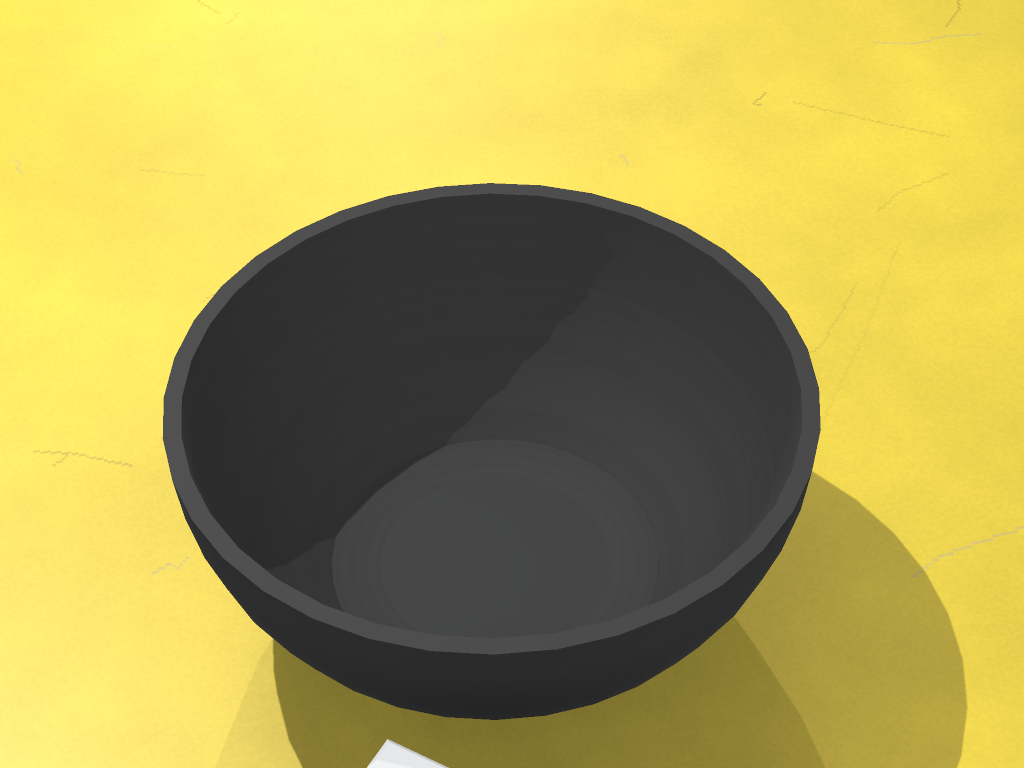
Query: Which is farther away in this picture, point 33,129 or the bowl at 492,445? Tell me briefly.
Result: Looks like point 33,129.
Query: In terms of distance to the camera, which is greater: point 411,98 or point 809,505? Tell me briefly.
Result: It would be point 411,98.
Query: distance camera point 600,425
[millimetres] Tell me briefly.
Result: Its depth is about 395 millimeters.
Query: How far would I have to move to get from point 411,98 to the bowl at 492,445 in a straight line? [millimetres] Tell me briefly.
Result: approx 115 millimeters
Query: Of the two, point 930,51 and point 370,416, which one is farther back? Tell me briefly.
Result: Point 930,51 is the farther one.
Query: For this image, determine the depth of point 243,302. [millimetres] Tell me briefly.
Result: The camera is 370 millimeters from point 243,302.
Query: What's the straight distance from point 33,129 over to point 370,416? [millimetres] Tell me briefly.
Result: They're about 131 millimeters apart.
